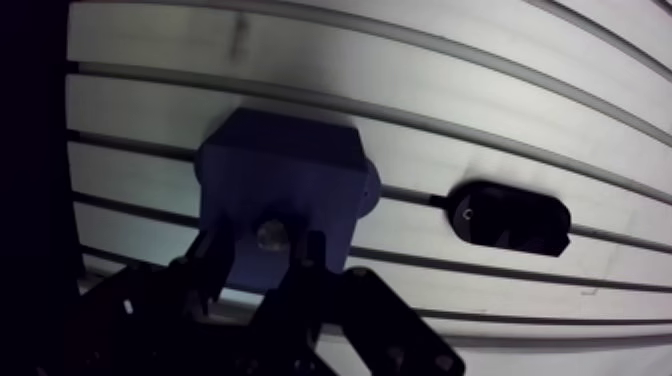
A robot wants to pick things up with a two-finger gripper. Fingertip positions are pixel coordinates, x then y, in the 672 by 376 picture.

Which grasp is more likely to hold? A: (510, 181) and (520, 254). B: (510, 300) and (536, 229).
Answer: A

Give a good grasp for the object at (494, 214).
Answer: [[502, 259], [522, 176]]

